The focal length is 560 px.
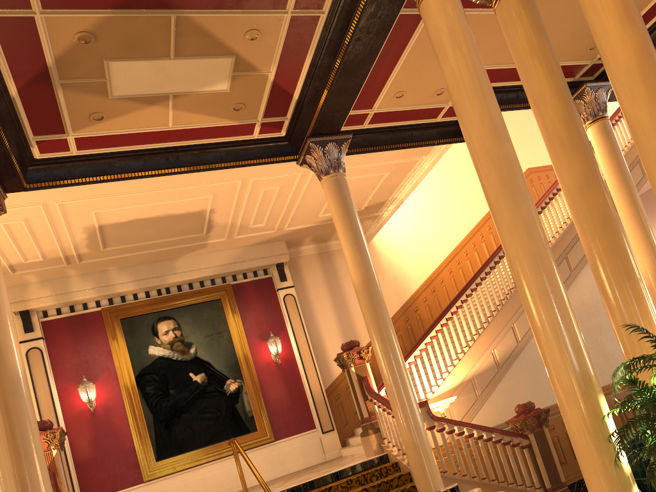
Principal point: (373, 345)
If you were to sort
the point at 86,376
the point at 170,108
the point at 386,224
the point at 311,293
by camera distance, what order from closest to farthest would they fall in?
1. the point at 170,108
2. the point at 86,376
3. the point at 311,293
4. the point at 386,224

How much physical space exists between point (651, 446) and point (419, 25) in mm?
5391

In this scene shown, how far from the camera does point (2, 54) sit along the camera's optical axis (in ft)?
16.5

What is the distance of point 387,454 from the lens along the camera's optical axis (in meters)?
8.11

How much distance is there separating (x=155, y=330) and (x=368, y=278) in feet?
18.5

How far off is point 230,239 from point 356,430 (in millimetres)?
4790

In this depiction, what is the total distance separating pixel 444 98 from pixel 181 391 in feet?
23.4

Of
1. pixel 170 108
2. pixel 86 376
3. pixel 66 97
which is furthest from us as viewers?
pixel 86 376

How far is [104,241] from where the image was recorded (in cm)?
947

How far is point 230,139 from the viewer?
7436mm

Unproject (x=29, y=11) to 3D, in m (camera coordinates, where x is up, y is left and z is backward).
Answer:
(2.81, 2.92, -4.69)

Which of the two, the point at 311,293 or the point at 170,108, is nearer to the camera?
the point at 170,108

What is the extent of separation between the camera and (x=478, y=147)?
4.57 meters

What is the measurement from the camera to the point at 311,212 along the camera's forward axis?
36.2 ft

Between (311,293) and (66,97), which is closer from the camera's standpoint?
(66,97)

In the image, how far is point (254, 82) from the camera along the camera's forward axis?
650 centimetres

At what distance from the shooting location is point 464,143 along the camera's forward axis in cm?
1522

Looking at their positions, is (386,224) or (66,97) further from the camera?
(386,224)

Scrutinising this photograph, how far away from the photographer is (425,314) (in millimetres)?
13536

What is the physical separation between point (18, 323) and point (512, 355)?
8.92 m

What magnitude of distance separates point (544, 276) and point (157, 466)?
860 centimetres

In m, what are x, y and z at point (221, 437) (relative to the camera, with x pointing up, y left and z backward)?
(-1.83, 2.94, -11.02)

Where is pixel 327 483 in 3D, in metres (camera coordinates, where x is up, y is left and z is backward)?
(-1.92, 0.58, -7.71)
